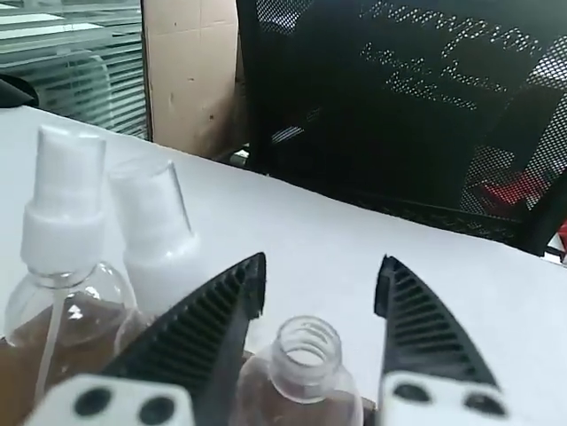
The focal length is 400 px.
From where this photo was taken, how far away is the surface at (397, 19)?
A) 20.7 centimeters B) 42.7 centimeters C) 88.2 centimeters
B) 42.7 centimeters
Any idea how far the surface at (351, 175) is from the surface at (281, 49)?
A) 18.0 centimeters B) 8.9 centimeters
A) 18.0 centimeters
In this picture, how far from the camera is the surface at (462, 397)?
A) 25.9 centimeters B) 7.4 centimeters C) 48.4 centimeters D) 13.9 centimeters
B) 7.4 centimeters
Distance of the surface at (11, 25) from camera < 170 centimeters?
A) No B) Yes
B) Yes
